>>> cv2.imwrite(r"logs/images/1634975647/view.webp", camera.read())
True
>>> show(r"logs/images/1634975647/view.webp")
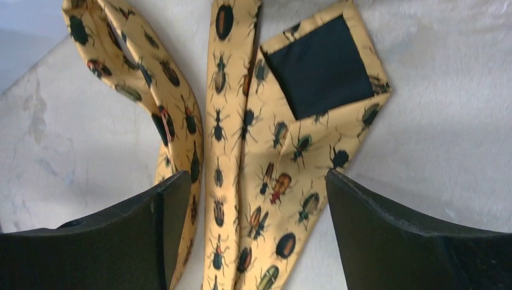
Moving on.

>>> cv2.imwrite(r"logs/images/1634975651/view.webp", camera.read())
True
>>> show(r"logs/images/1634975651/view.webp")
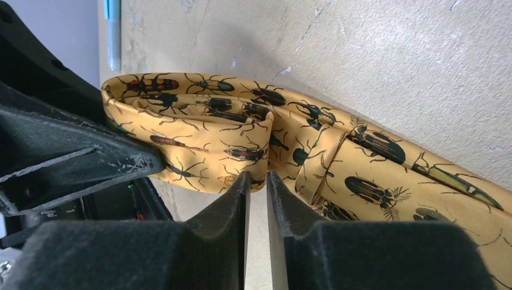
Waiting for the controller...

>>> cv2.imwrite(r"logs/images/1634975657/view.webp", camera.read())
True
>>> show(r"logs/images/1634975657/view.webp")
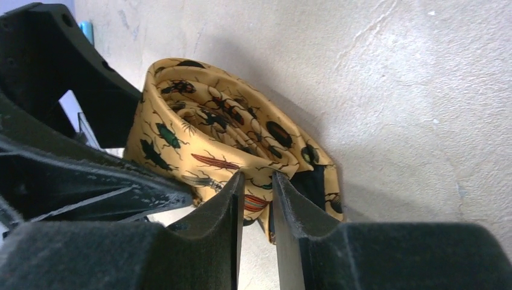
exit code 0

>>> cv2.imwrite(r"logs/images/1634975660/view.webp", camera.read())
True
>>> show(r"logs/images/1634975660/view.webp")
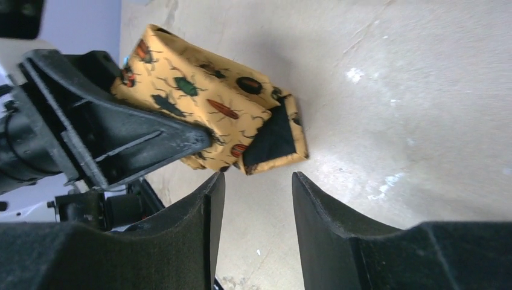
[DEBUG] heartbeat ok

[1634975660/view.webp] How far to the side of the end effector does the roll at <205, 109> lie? 3.6cm left
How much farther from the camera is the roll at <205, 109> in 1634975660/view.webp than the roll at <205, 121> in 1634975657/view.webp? 2.6cm
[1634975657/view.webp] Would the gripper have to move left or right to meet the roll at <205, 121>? left
